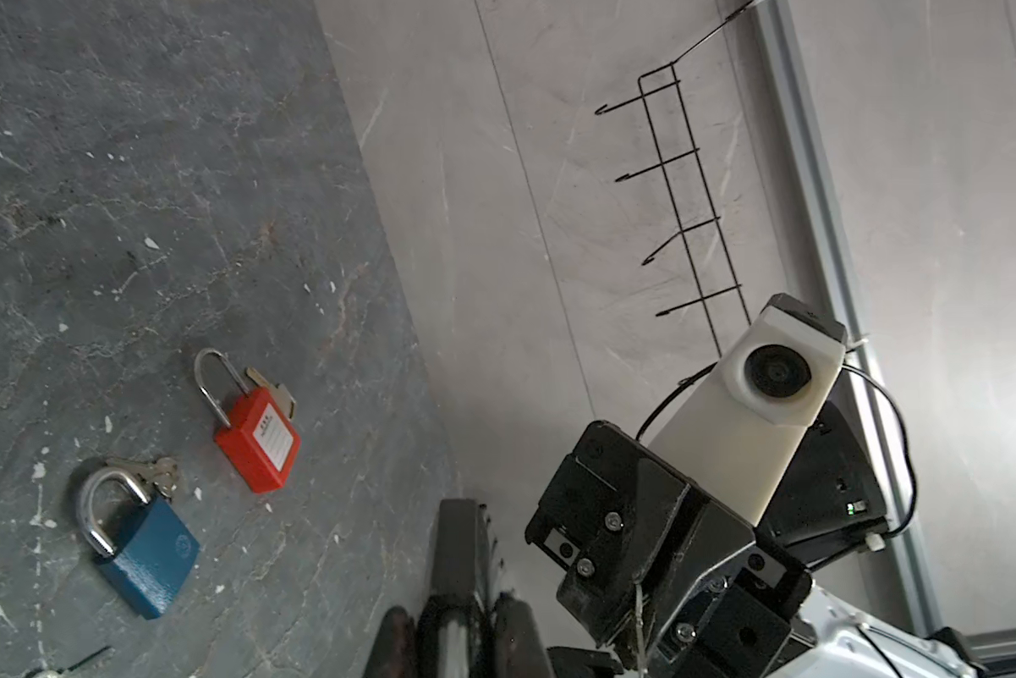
If y grows downward from the top of the photo, does the blue padlock seen at [151, 553] have a bigger y than the red padlock seen at [259, 441]?
[A] yes [B] no
Answer: A
To set a cup down as far from the red padlock seen at [259, 441] as possible, which side of the image should it go on, left or right?
[A] left [B] right
Answer: B
Which half of the photo would a careless crop have to discard to lose the red padlock seen at [259, 441], right or left?
[A] right [B] left
Answer: B
